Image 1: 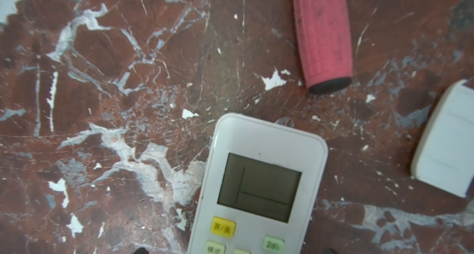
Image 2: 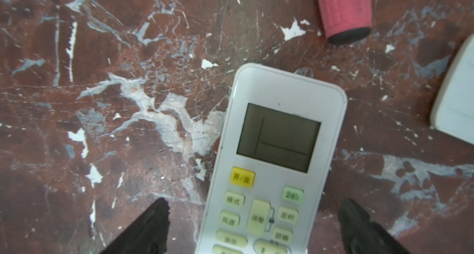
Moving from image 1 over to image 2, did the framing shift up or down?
down
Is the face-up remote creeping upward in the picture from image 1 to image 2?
yes
